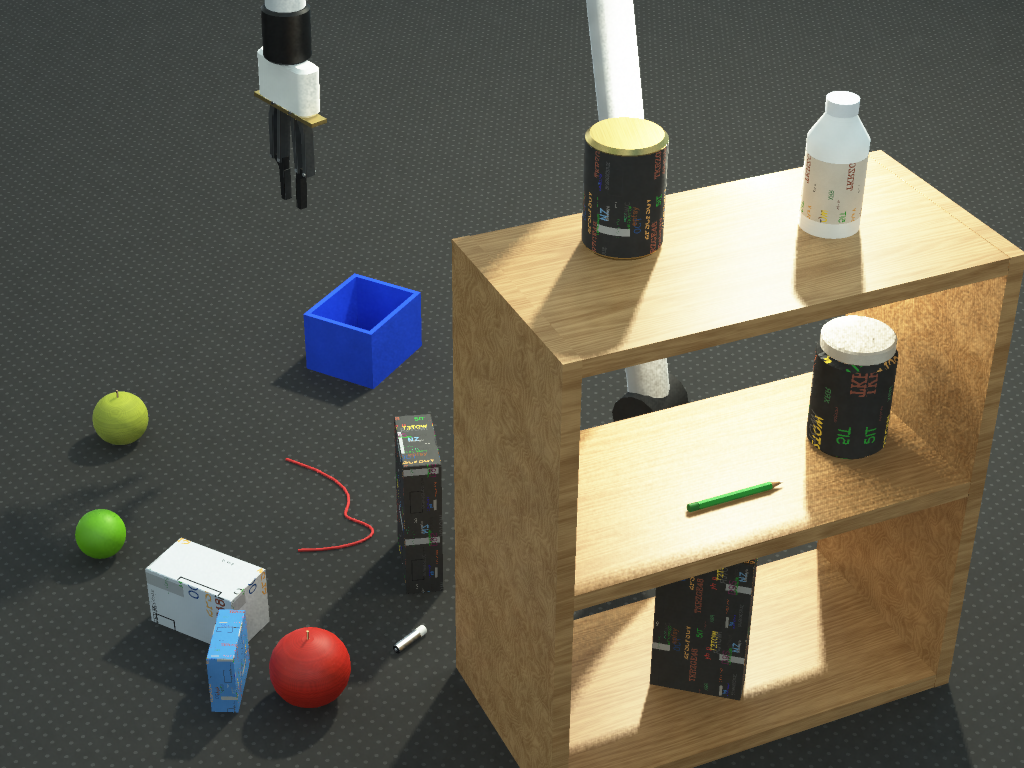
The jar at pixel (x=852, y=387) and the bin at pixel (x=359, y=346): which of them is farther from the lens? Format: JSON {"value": "bin"}
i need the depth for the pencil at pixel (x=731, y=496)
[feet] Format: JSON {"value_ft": 5.8}
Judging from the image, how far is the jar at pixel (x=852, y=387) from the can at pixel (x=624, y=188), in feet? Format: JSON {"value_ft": 1.1}
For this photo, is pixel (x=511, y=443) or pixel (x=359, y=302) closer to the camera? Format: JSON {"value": "pixel (x=511, y=443)"}
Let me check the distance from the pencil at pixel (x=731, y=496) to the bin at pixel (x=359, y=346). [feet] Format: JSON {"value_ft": 2.5}
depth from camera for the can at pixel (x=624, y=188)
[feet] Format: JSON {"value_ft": 5.3}
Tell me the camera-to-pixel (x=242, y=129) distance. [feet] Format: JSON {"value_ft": 10.1}
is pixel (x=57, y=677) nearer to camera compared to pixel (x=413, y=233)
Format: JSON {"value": true}
